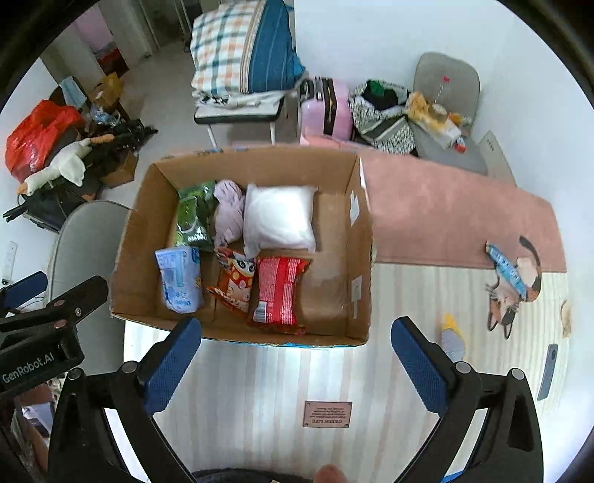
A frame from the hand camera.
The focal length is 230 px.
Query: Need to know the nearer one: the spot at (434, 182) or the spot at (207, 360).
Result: spot at (207, 360)
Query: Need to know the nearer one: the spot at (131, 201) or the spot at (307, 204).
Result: spot at (307, 204)
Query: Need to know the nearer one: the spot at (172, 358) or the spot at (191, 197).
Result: spot at (172, 358)
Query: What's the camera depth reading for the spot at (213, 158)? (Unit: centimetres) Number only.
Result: 31.9
